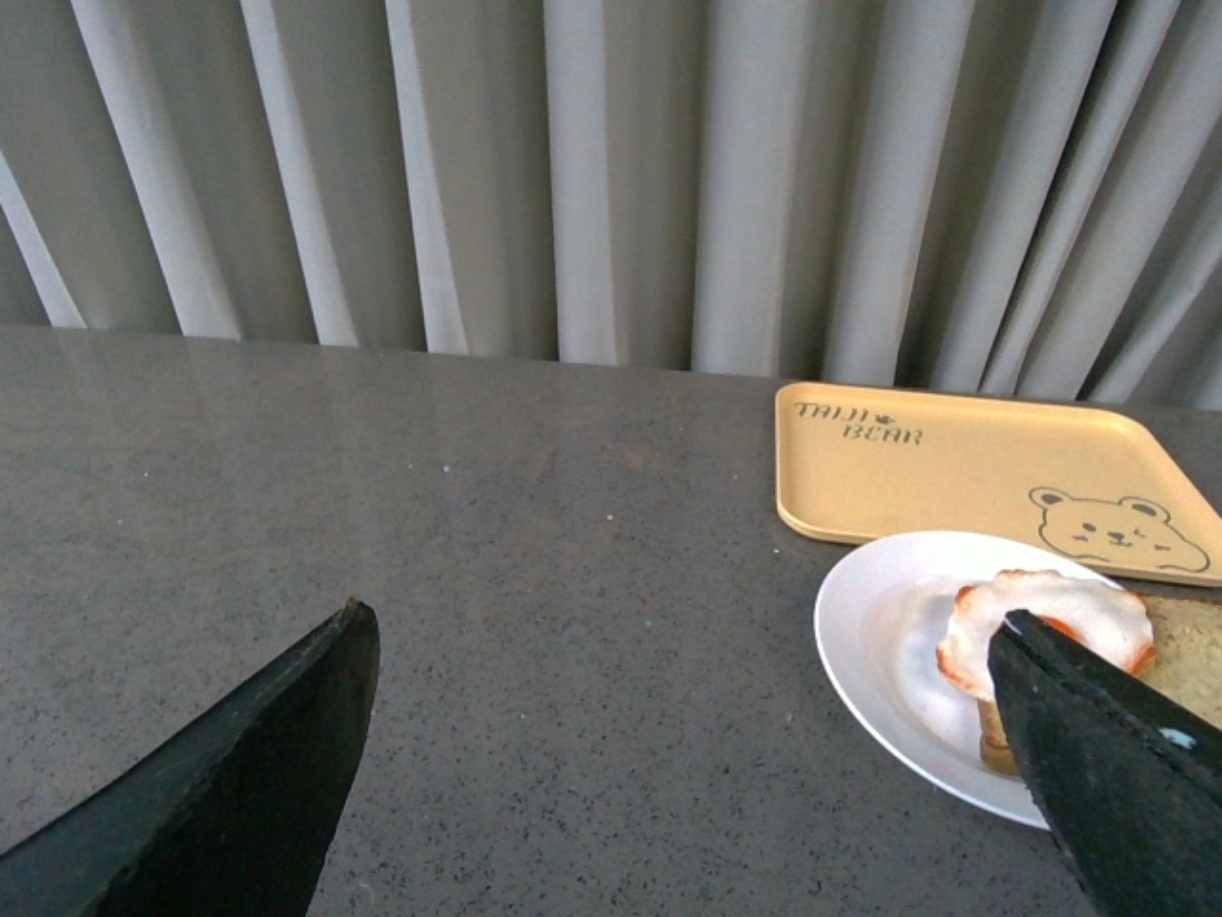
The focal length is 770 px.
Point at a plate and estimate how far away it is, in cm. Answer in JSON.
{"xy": [884, 602], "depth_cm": 43.5}
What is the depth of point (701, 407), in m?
0.680
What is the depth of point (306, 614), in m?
0.449
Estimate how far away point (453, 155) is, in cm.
64.1
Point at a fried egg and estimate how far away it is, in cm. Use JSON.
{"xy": [1096, 612], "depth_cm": 37.0}
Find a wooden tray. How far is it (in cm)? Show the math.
Position in the image: (875, 463)
Edge pixels: (777, 452), (1209, 504)
Span in pixels = √((1209 − 777)² + (504 − 452)²) = 435 px
Actual span ≈ 30.3 cm
Depth = focal length × actual span / span in pixels = 770 × 30.3 / 435 = 53.6 cm
